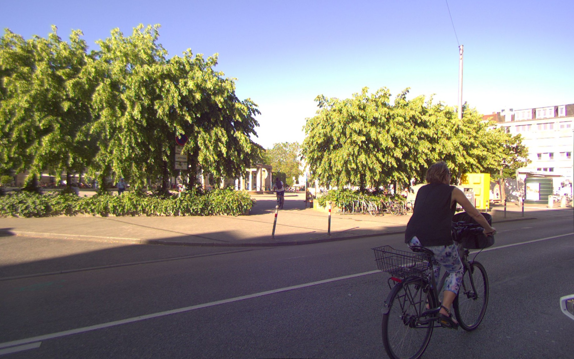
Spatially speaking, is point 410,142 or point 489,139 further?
point 489,139

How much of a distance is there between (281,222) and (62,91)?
9995 mm

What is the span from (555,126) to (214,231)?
3237 inches

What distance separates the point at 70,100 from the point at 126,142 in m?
3.71

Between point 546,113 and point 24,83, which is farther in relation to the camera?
point 546,113

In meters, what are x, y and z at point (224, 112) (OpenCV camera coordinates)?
(-3.05, -3.16, 14.02)

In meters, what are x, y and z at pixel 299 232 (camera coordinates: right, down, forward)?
(0.32, 1.60, 9.75)

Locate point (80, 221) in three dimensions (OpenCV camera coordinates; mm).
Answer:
(-7388, 1365, 10429)

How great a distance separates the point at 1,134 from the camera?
1168 cm

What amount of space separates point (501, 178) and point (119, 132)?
41922 mm

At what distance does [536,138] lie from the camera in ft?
215

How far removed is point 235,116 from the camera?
13.8 m

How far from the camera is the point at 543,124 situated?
68.7m

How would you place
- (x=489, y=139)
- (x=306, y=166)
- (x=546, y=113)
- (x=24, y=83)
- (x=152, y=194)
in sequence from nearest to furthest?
(x=24, y=83) < (x=152, y=194) < (x=306, y=166) < (x=489, y=139) < (x=546, y=113)

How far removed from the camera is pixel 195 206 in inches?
533

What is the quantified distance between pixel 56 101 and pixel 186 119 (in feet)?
15.9

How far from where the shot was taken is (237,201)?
14.0m

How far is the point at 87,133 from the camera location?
11.8 meters

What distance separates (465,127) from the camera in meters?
18.9

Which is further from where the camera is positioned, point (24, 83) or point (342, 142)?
point (342, 142)

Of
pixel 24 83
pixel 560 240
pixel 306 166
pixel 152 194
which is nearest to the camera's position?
pixel 560 240

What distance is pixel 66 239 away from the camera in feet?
26.4

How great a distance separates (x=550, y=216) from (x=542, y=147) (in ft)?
213
